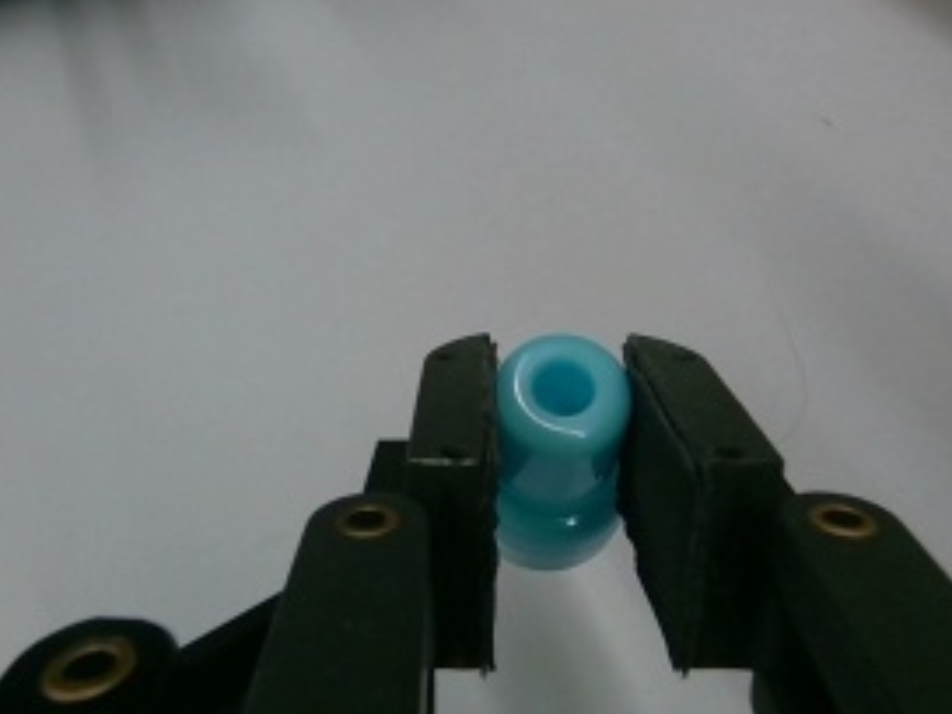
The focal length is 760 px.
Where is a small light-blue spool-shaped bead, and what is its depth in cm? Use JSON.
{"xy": [558, 442], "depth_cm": 9.2}
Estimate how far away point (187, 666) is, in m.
0.06
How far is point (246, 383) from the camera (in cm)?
18.9
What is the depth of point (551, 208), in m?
0.22
